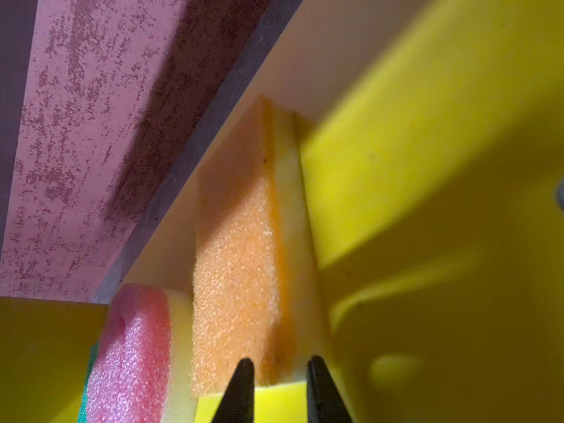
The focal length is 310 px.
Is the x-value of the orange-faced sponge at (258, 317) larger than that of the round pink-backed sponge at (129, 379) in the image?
Yes
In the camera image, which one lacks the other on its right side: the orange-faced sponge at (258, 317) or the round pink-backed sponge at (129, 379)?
The orange-faced sponge
